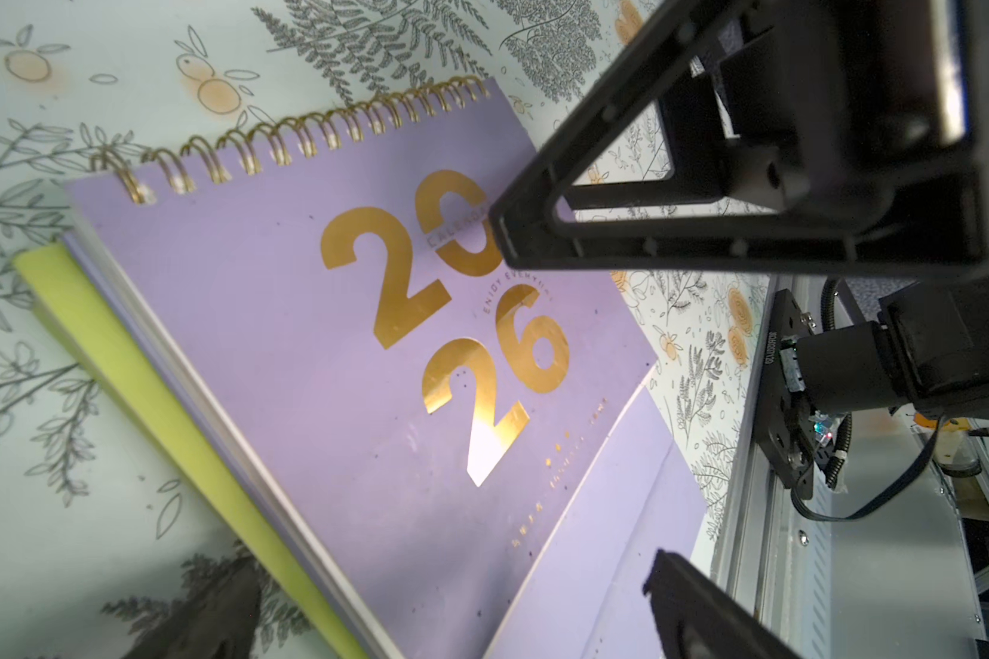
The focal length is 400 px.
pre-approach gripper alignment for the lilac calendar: 0.4 inches to the left; 1.1 inches up
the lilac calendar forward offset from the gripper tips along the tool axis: 1.3 inches
